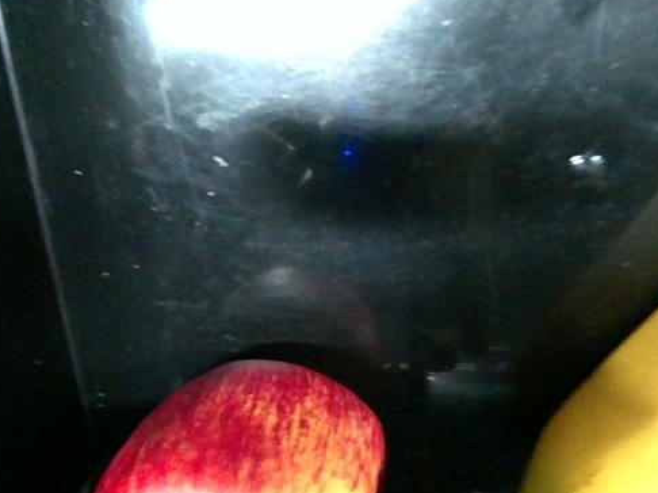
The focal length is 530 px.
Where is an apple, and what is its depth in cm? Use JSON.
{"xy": [243, 486], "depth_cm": 10.6}
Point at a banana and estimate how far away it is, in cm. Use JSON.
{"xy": [634, 461], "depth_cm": 12.3}
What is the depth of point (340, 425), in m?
0.123
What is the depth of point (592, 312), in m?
0.143
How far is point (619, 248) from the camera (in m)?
0.137
